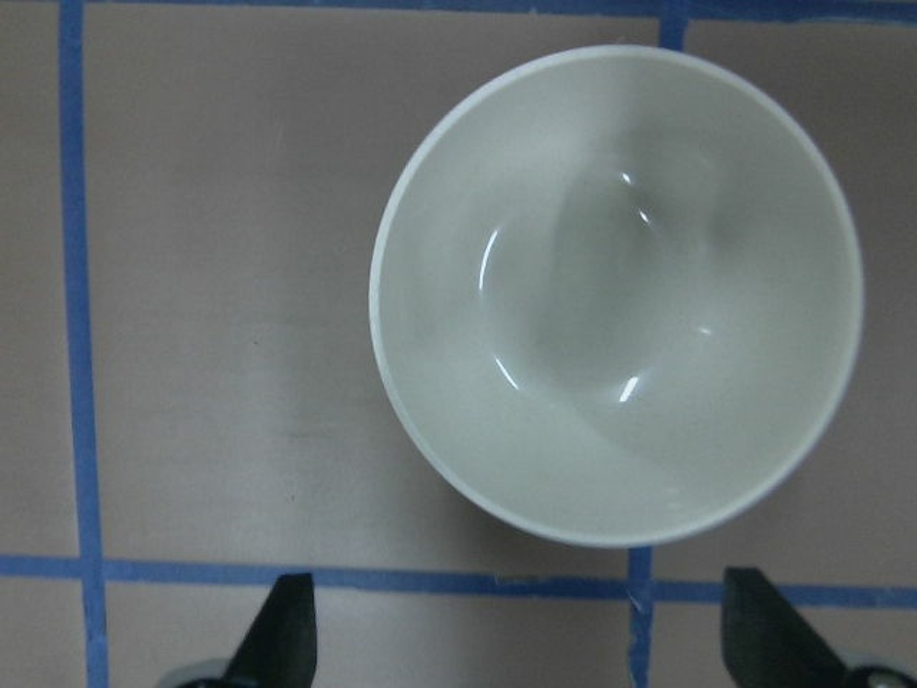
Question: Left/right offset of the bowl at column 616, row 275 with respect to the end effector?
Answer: The TCP must translate sideways to align with the bowl, by 0.051 m right.

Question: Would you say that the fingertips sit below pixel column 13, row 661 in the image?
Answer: No.

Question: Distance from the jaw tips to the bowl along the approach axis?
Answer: Along where the gripper points, the separation between its tips and the bowl is 0.118 m.

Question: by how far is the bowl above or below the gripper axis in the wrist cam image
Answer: Looking through the wrist camera, the vertical separation between the gripper's forward line and the bowl is 0.074 m up.

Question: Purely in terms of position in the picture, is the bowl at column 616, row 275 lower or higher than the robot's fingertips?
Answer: In the picture, the bowl at column 616, row 275 appears higher than the robot's fingertips.

